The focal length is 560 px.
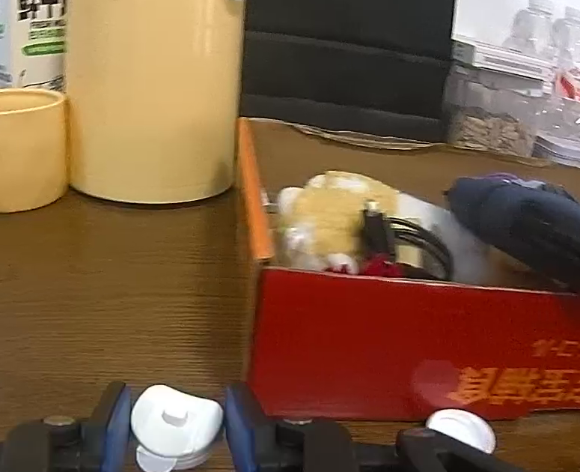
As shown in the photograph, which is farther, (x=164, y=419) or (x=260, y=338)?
(x=260, y=338)

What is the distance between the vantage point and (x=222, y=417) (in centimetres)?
13.3

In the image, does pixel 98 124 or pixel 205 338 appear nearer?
pixel 205 338

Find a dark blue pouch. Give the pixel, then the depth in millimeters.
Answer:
[557,237], 191 millimeters

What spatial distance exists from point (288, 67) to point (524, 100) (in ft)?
0.84

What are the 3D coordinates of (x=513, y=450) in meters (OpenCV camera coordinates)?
(0.103, 0.091, 0.221)

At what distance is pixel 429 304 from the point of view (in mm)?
199

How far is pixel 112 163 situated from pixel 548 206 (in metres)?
0.30

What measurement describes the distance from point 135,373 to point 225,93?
24.5 centimetres

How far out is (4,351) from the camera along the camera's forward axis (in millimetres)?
232

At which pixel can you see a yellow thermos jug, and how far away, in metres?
(161, 13), 0.357 metres

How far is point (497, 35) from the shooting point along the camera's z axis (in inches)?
25.91

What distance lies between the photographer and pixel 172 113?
0.39m

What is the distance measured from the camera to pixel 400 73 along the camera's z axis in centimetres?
54.4

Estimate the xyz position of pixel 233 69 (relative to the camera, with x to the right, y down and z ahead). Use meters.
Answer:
(-0.040, -0.126, 0.411)

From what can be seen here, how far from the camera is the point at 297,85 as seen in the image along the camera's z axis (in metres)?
0.54

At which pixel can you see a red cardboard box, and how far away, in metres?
[483, 350], 0.213 metres

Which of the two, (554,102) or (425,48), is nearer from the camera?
(425,48)

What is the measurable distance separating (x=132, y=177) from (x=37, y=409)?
0.741 ft

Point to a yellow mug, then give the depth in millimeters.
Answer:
[4,147], 348 millimeters

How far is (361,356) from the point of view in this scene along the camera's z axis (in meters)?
0.21

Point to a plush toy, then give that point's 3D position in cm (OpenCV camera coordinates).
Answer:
[333, 207], at (2.2, -1.4, 27.8)

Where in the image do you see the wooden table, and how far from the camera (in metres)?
(49, 297), 0.280 metres
